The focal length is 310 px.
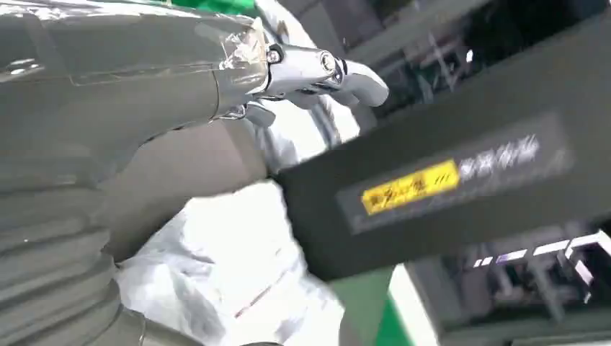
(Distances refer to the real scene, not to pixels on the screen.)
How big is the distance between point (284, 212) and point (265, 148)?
9.6 cm

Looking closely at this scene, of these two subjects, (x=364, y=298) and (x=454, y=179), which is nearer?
(x=454, y=179)

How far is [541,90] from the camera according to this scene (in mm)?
229

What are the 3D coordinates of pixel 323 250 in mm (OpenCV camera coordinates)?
(20, 85, 343)

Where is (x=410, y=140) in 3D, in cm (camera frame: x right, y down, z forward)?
(9.3, -2.9, 27.6)

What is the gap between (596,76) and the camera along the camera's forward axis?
215 mm

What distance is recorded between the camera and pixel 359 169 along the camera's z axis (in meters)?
0.30

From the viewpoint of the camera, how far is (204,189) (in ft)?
0.97

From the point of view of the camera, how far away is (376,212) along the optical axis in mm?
307

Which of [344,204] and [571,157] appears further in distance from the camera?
[344,204]

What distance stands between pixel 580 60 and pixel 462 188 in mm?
120

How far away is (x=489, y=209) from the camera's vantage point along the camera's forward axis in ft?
0.87

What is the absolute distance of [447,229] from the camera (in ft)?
0.93

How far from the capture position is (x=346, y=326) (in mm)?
415

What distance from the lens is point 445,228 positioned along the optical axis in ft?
0.93

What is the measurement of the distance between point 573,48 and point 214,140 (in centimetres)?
31.4

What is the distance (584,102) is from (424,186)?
127 mm

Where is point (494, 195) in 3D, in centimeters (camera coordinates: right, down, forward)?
(16.0, 1.9, 26.1)

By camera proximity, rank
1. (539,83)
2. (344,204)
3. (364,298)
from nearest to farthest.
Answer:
(539,83)
(344,204)
(364,298)

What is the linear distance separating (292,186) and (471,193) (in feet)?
0.56

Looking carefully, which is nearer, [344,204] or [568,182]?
[568,182]

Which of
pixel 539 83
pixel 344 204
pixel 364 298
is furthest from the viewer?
pixel 364 298

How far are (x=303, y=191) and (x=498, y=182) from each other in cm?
17.9
